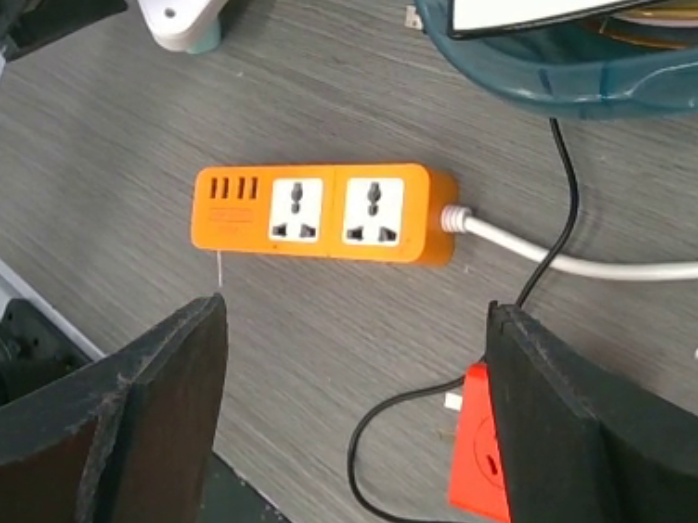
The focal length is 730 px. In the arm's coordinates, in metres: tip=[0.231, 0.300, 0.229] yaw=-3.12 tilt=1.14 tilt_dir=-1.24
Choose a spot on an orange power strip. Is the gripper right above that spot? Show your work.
Orange power strip: pixel (359, 212)
Where the gripper would land: (620, 340)
Gap right in the picture ~ -0.118 m
Gap up in the picture ~ 0.066 m
Picture right, in the arm's axes = (cos(yaw), sin(yaw)) = (cos(-3.12), sin(-3.12)) = (-1.000, -0.022)
Picture up, in the arm's axes = (-sin(yaw), cos(yaw)) = (0.022, -1.000)
Move = gap right * picture right + gap up * picture up = -0.118 * (-1.000, -0.022) + 0.066 * (0.022, -1.000) = (0.119, -0.063) m
Target = tip + move = (0.231, 0.300) + (0.119, -0.063) = (0.350, 0.237) m
Length of the move = sqrt(0.119**2 + (-0.063)**2) = 0.135 m
Lined up (within 0.02 m)? 0.135 >= 0.02, so no
